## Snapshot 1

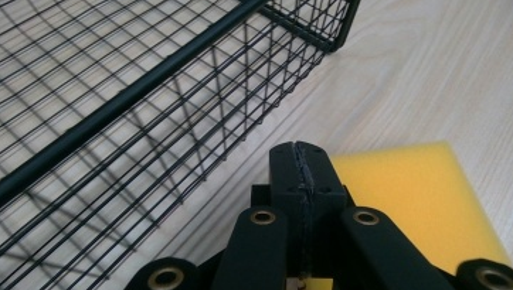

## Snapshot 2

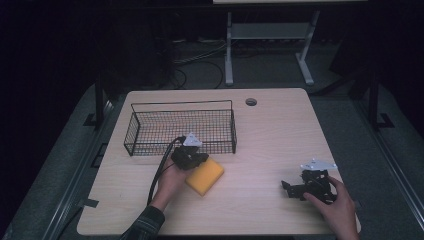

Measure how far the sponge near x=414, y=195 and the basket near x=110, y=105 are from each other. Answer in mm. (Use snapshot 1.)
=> 127
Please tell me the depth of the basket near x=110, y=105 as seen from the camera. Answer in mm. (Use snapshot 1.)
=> 62
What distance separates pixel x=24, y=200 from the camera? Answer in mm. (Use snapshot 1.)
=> 135
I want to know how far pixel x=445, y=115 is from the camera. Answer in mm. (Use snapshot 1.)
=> 163
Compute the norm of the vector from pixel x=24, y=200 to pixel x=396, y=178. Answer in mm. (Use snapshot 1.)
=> 162
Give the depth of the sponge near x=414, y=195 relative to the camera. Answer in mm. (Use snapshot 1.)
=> 135
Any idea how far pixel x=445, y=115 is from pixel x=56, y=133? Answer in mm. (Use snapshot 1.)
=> 200
